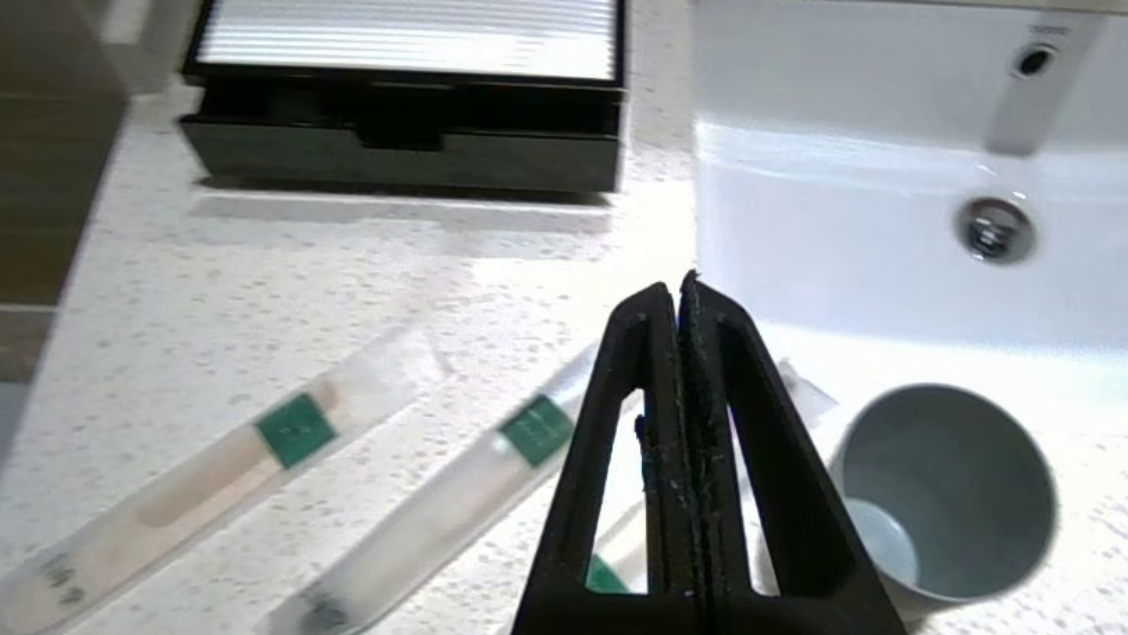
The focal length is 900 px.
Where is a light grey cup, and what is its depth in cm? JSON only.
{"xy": [943, 478], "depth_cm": 34.6}
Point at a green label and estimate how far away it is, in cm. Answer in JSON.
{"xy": [536, 430], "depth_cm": 40.5}
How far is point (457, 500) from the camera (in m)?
0.39
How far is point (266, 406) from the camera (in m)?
0.42
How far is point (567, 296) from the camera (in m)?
0.45
